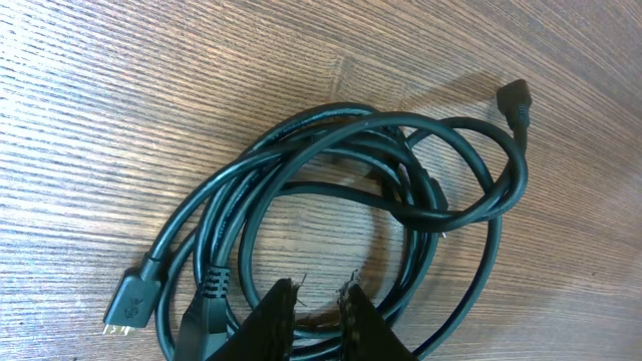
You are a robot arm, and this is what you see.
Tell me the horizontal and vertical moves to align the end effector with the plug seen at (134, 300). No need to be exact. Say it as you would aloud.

Left three inches, down one inch.

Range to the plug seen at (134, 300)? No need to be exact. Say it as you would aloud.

Five inches.

